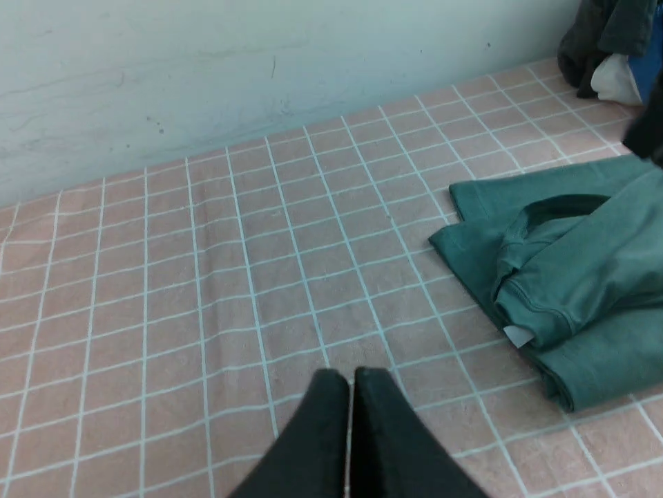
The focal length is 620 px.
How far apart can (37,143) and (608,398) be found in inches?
23.96

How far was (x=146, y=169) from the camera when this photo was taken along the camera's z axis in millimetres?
722

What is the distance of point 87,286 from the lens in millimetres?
582

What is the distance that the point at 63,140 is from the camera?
2.261ft

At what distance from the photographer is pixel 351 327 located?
1.629ft

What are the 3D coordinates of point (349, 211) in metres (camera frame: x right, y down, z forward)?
(0.017, -0.036, 0.609)

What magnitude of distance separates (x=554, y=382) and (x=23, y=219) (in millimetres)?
560

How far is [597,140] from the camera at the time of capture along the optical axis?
25.43 inches

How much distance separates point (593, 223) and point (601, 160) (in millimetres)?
157

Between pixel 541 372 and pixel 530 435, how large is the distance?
50 mm

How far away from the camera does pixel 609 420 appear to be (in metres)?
0.405

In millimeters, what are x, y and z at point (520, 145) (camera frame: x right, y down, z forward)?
(199, -109, 656)

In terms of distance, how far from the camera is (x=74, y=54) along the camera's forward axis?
2.073 feet

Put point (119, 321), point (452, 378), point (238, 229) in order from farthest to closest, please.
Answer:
point (238, 229) → point (119, 321) → point (452, 378)

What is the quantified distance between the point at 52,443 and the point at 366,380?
42.2 centimetres

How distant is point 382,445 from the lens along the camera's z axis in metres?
0.086

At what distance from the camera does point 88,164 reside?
0.718 metres

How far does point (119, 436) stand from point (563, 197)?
398mm

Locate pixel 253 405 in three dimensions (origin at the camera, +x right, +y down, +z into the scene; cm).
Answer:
(-5.7, 11.4, 45.4)

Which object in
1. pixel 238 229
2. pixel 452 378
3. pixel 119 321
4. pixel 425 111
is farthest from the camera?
pixel 425 111

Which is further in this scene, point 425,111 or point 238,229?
point 425,111

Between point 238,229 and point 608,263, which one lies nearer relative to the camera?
point 608,263

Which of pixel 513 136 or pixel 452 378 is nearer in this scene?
pixel 452 378
